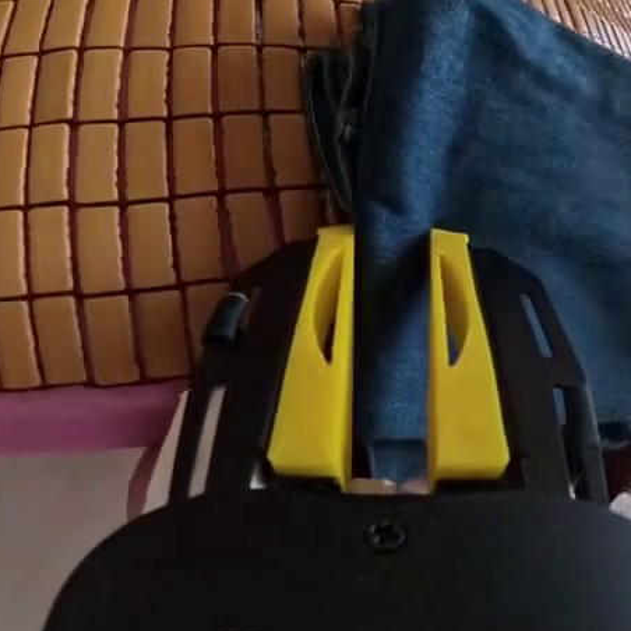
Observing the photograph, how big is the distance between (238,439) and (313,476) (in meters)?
0.015

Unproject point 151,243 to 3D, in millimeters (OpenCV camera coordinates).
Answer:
(-77, -30, 175)

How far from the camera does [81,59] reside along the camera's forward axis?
156 mm

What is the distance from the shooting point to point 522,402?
0.070 m

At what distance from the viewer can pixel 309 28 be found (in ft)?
0.608

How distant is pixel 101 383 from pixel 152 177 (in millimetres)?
97

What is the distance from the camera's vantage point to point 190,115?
17.4 cm

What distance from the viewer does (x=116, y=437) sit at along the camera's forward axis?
0.188 m

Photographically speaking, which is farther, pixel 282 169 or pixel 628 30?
pixel 628 30

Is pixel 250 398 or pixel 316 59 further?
pixel 316 59

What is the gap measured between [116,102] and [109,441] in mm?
166

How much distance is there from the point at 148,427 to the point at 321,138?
0.544ft

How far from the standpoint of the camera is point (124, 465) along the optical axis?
0.203 m

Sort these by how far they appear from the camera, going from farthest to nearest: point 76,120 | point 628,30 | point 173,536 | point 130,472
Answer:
point 628,30, point 130,472, point 76,120, point 173,536

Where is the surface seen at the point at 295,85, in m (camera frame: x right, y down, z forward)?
(-0.015, -0.119, 0.185)

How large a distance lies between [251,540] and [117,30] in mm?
226

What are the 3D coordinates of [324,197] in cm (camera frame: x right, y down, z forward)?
(0.4, -5.9, 19.3)

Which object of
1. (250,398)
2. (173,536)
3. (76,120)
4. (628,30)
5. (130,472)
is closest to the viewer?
(173,536)

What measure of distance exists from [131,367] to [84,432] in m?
0.048

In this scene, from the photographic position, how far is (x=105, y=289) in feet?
0.557

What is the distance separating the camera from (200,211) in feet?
0.587

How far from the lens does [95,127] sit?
0.533 ft
